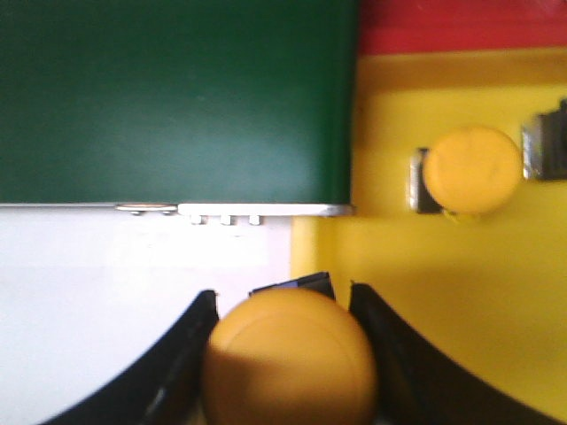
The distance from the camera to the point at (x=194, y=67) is 20.7cm.
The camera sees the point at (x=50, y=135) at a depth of 21.6cm.
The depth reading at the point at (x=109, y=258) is 28.3cm.
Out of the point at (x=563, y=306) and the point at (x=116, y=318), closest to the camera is the point at (x=563, y=306).
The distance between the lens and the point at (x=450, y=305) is 25.0cm.
